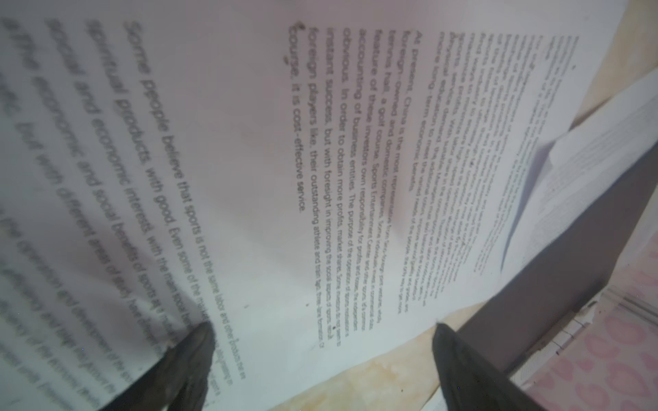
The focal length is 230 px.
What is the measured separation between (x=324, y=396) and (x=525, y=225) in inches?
7.40

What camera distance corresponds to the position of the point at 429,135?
0.098 m

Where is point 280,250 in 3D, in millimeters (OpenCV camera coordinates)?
(-16, 17, 91)

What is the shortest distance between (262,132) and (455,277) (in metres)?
0.163

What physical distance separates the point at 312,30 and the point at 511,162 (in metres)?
0.131

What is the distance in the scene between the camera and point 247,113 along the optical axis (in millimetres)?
66

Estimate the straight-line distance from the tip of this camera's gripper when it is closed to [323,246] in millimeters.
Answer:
35

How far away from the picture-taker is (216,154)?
0.221 ft

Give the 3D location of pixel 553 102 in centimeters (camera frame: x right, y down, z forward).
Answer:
(12.6, -5.2, 12.4)

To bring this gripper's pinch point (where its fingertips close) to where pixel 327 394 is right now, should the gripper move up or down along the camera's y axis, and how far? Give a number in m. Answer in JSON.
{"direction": "down", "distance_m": 0.071}

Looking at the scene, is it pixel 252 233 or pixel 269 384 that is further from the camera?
pixel 269 384

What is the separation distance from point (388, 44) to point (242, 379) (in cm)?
15.0

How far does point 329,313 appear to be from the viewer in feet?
0.399

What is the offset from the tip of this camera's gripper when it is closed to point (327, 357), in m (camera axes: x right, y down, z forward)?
(0.005, 0.035, 0.045)

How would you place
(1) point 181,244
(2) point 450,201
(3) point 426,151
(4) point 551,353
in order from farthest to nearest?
(4) point 551,353, (2) point 450,201, (3) point 426,151, (1) point 181,244

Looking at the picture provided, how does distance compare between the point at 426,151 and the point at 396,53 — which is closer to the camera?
the point at 396,53

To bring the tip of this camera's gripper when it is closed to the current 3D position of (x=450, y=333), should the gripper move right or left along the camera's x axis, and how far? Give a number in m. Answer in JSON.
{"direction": "right", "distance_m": 0.048}

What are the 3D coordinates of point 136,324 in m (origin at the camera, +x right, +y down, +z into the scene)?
(-0.064, 0.039, 0.080)

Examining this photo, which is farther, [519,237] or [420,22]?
[519,237]

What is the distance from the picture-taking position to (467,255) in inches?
6.18

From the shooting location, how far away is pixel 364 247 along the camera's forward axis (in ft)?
0.364

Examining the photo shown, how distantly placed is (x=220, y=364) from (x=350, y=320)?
0.226ft

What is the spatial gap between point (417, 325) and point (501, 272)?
0.088 meters

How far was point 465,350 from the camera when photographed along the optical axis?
0.076 metres

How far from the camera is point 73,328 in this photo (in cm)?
7.1

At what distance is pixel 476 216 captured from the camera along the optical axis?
0.141 meters

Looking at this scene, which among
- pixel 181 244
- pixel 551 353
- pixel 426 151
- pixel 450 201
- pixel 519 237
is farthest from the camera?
pixel 551 353
